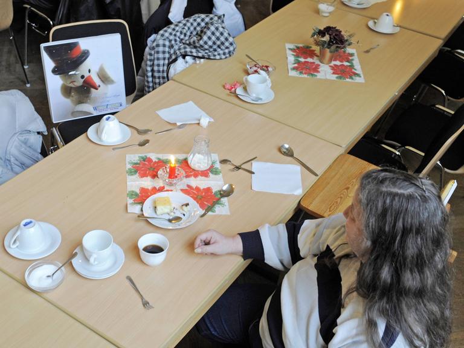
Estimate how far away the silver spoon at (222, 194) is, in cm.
169.2
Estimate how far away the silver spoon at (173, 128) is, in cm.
194.7
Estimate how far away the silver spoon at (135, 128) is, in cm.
190.4
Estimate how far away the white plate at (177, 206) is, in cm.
158.0
